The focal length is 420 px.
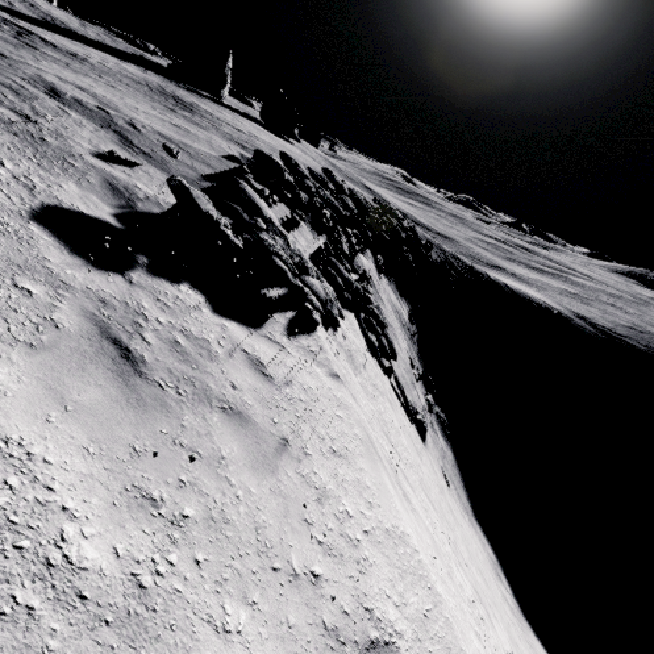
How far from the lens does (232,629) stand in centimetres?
318

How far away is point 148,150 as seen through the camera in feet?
36.9

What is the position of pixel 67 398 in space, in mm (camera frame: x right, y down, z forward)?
(-2077, 551, 3534)

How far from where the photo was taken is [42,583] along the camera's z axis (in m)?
2.46

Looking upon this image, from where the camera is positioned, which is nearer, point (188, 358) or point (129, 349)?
point (129, 349)

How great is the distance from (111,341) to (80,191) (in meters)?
3.55

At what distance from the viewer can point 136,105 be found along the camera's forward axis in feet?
52.8

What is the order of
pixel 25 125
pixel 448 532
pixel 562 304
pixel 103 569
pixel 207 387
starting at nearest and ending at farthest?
pixel 103 569
pixel 207 387
pixel 25 125
pixel 448 532
pixel 562 304

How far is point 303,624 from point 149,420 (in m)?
2.13

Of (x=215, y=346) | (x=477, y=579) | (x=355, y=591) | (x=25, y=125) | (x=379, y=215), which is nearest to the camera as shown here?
(x=355, y=591)

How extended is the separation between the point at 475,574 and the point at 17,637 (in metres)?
14.7

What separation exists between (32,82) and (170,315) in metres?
10.0

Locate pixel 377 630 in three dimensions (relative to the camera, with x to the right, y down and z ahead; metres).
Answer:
(0.47, 2.81, 4.19)

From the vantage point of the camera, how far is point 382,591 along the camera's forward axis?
461cm

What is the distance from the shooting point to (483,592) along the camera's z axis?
13.2m

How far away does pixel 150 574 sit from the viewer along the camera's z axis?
3.00 m

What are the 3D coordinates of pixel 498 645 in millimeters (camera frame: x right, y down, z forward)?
(3390, 6225, 8792)

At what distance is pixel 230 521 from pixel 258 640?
2.87ft

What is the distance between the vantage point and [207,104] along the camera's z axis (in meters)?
35.5

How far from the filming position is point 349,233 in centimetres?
2030

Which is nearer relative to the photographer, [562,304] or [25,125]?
[25,125]

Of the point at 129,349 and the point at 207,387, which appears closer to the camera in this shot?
the point at 129,349

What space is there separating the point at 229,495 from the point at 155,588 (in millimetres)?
1122
